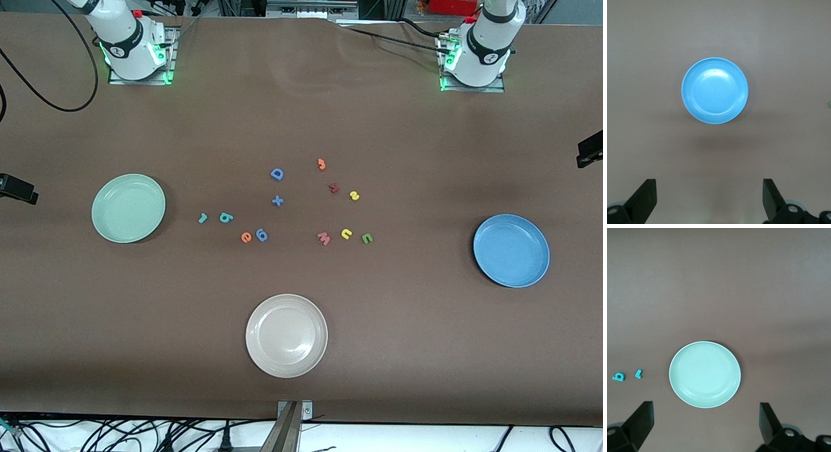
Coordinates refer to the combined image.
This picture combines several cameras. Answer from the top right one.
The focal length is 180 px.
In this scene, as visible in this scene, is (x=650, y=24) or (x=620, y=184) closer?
(x=650, y=24)

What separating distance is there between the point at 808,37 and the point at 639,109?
0.56 meters

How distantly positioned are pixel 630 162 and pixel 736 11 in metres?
0.59

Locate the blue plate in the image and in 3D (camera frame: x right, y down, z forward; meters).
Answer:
[715, 91], at (-0.011, -0.064, 0.558)

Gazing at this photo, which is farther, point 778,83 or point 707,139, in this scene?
point 707,139

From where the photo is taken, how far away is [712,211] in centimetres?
64.6

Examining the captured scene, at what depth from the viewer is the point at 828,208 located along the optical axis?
62.2cm

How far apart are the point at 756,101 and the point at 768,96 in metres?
0.04

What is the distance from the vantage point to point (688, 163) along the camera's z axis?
2.015ft

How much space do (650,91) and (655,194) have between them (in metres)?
0.47

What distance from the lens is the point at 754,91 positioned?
1.828 ft

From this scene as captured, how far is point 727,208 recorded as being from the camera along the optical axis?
640mm

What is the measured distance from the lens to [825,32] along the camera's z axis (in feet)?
1.69

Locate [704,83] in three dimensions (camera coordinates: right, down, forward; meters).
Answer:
(-0.043, -0.086, 0.555)

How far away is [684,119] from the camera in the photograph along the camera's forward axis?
0.58 m

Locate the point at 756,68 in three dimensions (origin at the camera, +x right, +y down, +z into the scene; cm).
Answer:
(11.3, -13.1, 54.3)

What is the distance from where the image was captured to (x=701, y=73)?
1.800ft
